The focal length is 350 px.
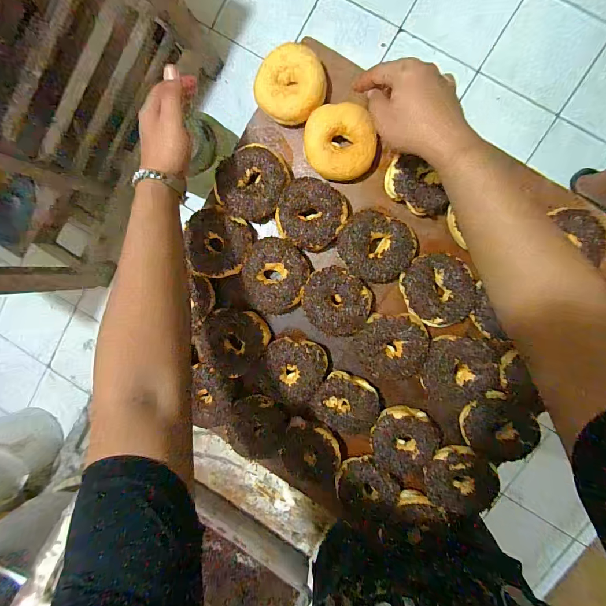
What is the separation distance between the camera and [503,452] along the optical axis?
0.490m

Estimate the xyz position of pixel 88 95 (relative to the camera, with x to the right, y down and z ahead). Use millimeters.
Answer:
(-617, -598, 1002)

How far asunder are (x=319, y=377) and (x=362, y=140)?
32.5cm

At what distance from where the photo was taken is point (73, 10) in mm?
819

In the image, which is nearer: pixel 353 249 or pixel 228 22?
pixel 353 249

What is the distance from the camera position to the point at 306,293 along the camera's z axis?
48.4 centimetres

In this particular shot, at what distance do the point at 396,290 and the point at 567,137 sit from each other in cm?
113.5

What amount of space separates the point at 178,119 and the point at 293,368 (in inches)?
13.60

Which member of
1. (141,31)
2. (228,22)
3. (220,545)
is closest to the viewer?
(220,545)

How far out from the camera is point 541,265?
0.953 feet

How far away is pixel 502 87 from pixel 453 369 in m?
1.204

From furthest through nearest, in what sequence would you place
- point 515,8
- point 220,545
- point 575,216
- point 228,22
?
point 228,22
point 515,8
point 220,545
point 575,216

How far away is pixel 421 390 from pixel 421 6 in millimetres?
1416

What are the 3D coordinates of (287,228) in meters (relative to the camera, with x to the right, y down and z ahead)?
(-0.021, -0.103, 0.480)

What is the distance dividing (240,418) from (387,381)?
0.742ft

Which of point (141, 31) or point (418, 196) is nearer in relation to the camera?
point (418, 196)

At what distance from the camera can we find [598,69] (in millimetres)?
1171

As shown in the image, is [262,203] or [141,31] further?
[141,31]

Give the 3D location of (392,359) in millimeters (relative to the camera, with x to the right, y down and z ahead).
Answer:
(123, 78, 481)

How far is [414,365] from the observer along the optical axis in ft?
1.580

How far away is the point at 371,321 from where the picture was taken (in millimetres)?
481

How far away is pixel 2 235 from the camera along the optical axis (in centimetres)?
97.5

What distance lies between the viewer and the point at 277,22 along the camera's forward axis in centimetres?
136.2
